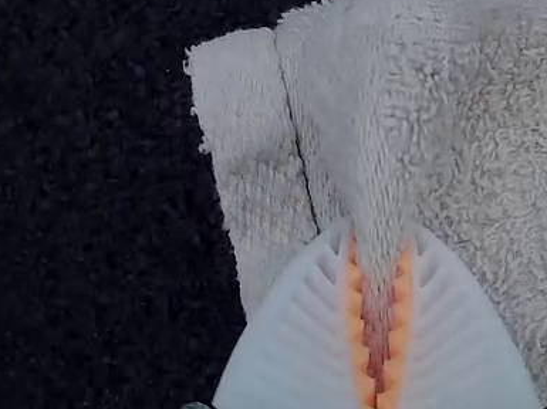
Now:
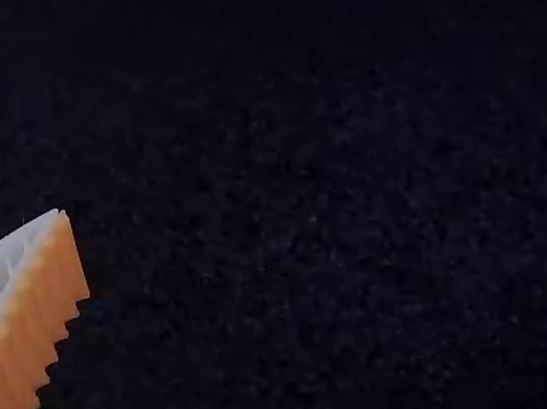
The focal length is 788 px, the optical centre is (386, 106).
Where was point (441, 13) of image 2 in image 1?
out of view
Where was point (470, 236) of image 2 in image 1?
[60, 22]
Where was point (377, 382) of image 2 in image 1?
out of view
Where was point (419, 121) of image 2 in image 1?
out of view
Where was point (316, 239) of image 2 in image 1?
out of view
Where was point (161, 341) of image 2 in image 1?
out of view
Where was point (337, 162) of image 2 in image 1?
out of view
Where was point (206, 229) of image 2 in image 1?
out of view
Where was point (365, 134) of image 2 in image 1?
out of view
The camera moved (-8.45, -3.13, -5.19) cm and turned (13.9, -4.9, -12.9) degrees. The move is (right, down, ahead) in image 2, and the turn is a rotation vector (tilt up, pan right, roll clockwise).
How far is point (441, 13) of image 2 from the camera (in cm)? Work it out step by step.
Match in image 1: out of view, so can't triangulate
Depth by eye ~ 27.2 cm
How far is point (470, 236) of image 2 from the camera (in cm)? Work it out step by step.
Match in image 1: (60, 22)
Lens distortion: too large to triangulate
Depth by eye ~ 22.7 cm
